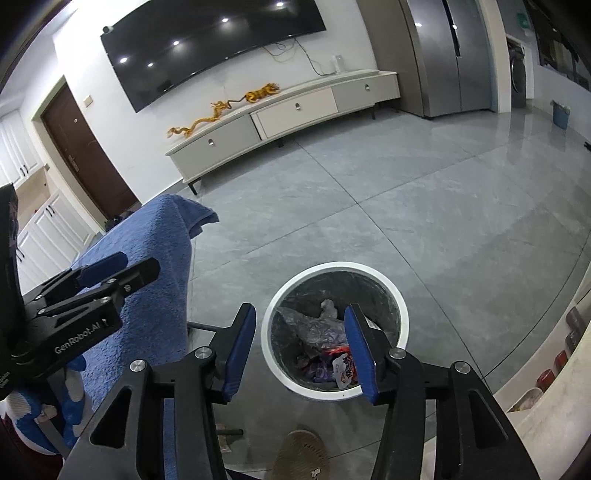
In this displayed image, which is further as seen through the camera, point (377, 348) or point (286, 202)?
point (286, 202)

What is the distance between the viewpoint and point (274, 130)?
1410 millimetres

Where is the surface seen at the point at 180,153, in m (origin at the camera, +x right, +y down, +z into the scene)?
(-0.814, -0.670, 1.294)

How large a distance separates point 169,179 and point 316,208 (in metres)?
1.439

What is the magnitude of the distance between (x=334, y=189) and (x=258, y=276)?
0.530 m

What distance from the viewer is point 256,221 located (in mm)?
1053

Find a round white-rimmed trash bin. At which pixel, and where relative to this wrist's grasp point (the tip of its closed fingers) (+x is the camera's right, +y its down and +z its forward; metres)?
(335, 265), offset (0.064, -0.011, 0.287)

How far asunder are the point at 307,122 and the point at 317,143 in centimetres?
17.7

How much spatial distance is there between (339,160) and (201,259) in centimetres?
90.2

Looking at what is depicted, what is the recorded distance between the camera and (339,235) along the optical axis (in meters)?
0.827

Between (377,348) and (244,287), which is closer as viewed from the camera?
(377,348)

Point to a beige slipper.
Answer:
[300,454]

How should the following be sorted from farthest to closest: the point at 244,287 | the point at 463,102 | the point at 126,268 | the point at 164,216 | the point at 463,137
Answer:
the point at 463,102 > the point at 463,137 > the point at 244,287 > the point at 164,216 > the point at 126,268

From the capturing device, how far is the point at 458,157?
0.928 metres

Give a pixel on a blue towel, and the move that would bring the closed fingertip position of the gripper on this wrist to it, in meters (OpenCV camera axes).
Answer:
(161, 230), offset (-0.250, -0.074, 0.226)

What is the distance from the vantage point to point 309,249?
83.0 cm

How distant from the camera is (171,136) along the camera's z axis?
1331mm

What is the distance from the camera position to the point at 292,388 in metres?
0.295

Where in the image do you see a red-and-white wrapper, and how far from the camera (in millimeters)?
(342, 368), 356 millimeters

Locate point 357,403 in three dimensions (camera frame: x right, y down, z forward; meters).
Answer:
(0.138, 0.363, 0.448)

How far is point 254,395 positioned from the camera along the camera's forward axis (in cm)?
53.3

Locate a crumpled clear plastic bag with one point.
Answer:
(313, 327)
